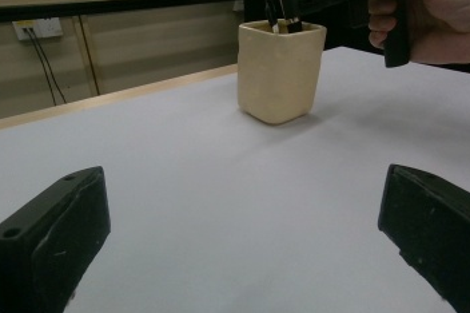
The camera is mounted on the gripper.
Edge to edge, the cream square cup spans 3.8 in.
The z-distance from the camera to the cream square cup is 12.6 in.
